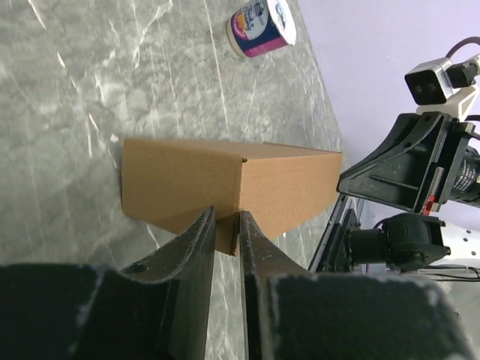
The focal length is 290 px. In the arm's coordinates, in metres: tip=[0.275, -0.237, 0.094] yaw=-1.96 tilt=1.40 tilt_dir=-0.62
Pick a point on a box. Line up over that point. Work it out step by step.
Box: at (172, 178)
Where the gripper would land: (227, 216)
Offset right in the image: about -0.012 m
Offset up in the image: about 0.024 m
Image right, in the arm's axes = (cos(yaw), sin(yaw)) = (cos(-1.96), sin(-1.96)) = (-0.379, -0.925)
Image up, in the arm's axes = (-sin(yaw), cos(yaw)) = (0.925, -0.379)
Move = offset right * image right + offset up * image up = -0.012 * (-0.379, -0.925) + 0.024 * (0.925, -0.379) = (0.027, 0.002) m
Target = tip + move = (0.275, -0.237) + (0.027, 0.002) = (0.302, -0.235) m
Length of the move = sqrt(0.027^2 + 0.002^2) = 0.027 m
Lined up already (within 0.02 m)? 0.027 >= 0.02, so no
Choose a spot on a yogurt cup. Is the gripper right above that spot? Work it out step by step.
Yogurt cup: at (262, 28)
Where the gripper would land: (227, 216)
Offset right in the image: about 0.090 m
Offset up in the image: about 0.245 m
Image right, in the arm's axes = (cos(yaw), sin(yaw)) = (cos(-1.96), sin(-1.96)) = (-0.379, -0.925)
Image up, in the arm's axes = (-sin(yaw), cos(yaw)) = (0.925, -0.379)
Move = offset right * image right + offset up * image up = 0.090 * (-0.379, -0.925) + 0.245 * (0.925, -0.379) = (0.193, -0.176) m
Target = tip + move = (0.275, -0.237) + (0.193, -0.176) = (0.468, -0.413) m
Length of the move = sqrt(0.193^2 + (-0.176)^2) = 0.261 m
Lined up (within 0.02 m)? 0.261 >= 0.02, so no
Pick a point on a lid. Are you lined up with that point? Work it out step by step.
Lid: at (282, 14)
Where the gripper would land: (227, 216)
Offset right in the image: about 0.112 m
Offset up in the image: about 0.280 m
Image right, in the arm's axes = (cos(yaw), sin(yaw)) = (cos(-1.96), sin(-1.96)) = (-0.379, -0.925)
Image up, in the arm's axes = (-sin(yaw), cos(yaw)) = (0.925, -0.379)
Move = offset right * image right + offset up * image up = 0.112 * (-0.379, -0.925) + 0.280 * (0.925, -0.379) = (0.217, -0.210) m
Target = tip + move = (0.275, -0.237) + (0.217, -0.210) = (0.492, -0.447) m
Length of the move = sqrt(0.217^2 + (-0.210)^2) = 0.302 m
Lined up (within 0.02 m)? 0.302 >= 0.02, so no
